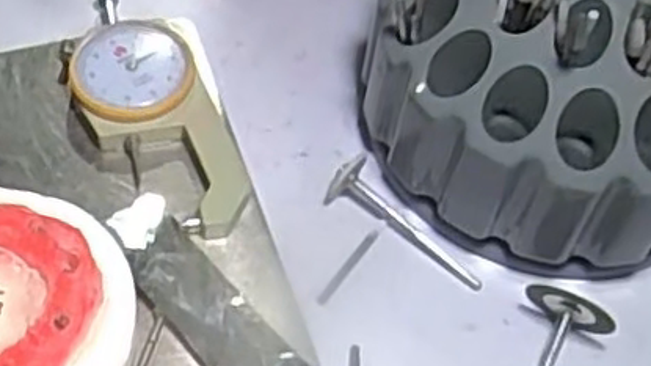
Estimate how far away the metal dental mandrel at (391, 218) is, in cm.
25.8
